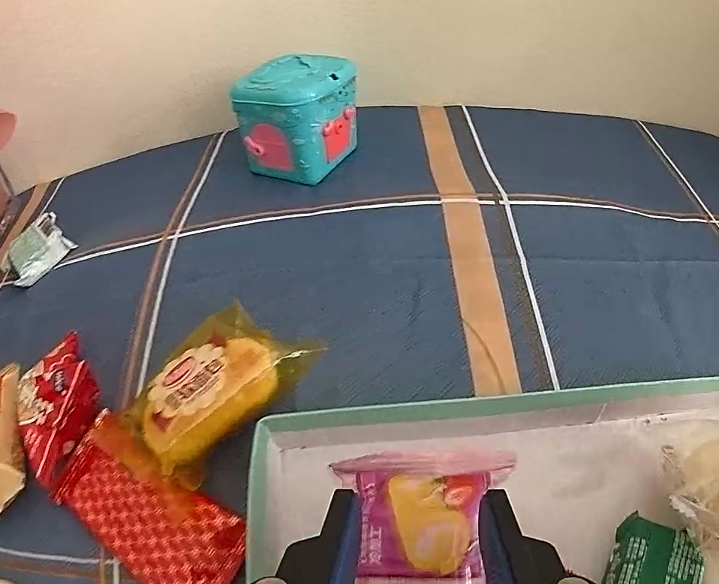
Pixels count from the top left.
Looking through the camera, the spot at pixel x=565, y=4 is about 34.7 centimetres away.
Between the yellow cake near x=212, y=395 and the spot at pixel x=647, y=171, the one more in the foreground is the yellow cake near x=212, y=395.
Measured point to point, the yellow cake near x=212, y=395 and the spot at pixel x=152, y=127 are 35.8 centimetres apart.
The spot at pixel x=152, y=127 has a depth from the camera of 42.5 centimetres.
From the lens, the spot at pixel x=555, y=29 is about 36.8 centimetres away.
